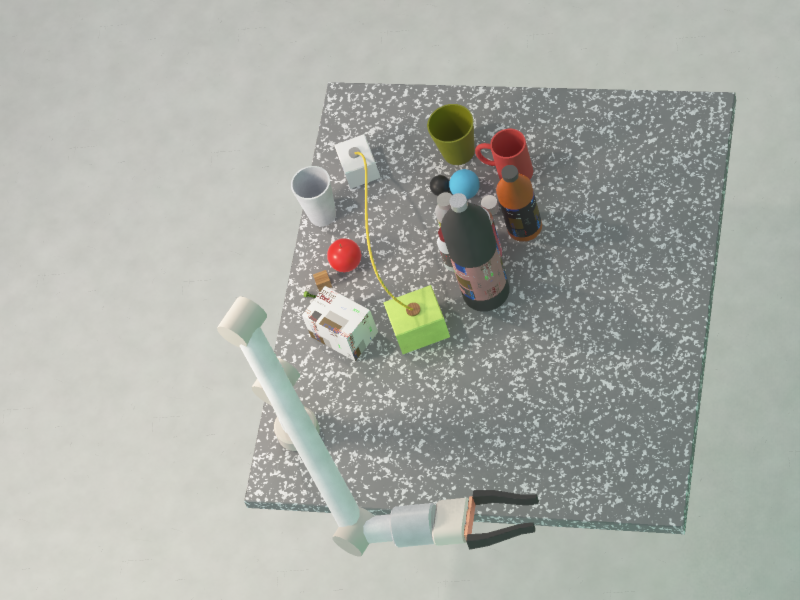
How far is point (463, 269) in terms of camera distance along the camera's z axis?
524.0 cm

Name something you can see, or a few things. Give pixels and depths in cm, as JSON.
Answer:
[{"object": "bottle", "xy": [474, 255], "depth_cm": 519.5}, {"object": "cup", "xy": [453, 133], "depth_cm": 555.0}]

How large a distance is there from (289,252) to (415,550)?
0.816m

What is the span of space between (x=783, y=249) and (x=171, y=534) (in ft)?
4.759

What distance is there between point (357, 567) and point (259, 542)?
0.225m

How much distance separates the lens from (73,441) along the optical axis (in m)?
6.401

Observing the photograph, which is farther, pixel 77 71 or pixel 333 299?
pixel 77 71

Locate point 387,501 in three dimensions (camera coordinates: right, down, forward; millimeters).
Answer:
(-22, 358, 5196)

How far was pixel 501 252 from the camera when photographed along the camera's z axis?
17.729 ft

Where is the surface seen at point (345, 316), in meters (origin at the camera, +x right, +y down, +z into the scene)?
(-0.099, 0.030, 5.313)

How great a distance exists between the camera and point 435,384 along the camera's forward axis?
5300 mm

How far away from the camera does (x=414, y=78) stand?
22.081 ft

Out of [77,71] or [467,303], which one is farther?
[77,71]

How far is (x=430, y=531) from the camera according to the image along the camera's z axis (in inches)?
196.33

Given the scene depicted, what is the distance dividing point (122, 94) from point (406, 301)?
1.747m

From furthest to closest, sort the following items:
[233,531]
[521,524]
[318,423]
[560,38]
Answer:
[560,38]
[233,531]
[318,423]
[521,524]

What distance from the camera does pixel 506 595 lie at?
602.0 centimetres

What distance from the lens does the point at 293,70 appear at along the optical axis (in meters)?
6.806
